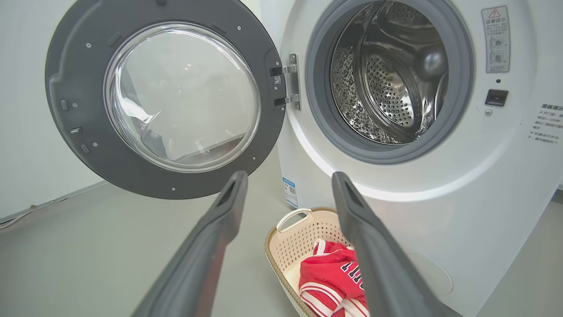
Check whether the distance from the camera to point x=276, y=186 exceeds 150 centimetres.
no
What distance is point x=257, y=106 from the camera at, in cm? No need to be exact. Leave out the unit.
49
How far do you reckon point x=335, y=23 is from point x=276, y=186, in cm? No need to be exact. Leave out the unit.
71
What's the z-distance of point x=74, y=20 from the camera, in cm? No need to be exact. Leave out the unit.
32
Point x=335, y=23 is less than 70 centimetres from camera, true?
yes
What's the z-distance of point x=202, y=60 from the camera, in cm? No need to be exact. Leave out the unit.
41
